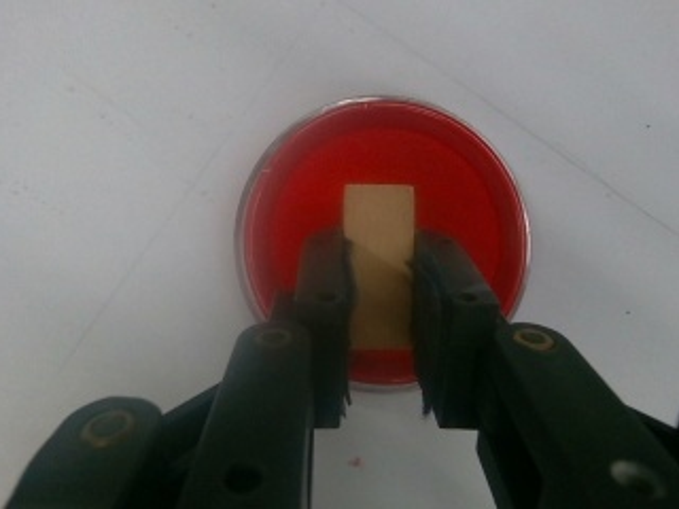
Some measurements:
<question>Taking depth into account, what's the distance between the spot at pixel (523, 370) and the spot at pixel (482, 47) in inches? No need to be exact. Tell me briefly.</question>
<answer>The distance is about 5 in.</answer>
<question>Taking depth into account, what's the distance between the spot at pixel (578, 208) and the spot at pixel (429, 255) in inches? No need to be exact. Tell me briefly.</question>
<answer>The distance is about 3 in.</answer>
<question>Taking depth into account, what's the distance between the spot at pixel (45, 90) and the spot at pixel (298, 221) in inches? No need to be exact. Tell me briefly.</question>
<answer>The distance is about 3 in.</answer>
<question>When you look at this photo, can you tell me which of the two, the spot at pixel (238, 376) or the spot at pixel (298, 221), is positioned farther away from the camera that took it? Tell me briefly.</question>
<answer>The spot at pixel (298, 221), by depth.</answer>
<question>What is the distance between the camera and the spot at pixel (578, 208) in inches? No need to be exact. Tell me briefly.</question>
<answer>Roughly 6 in from the viewpoint.</answer>
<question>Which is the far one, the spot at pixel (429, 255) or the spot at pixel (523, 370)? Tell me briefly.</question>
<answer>The spot at pixel (429, 255), it's more distant.</answer>
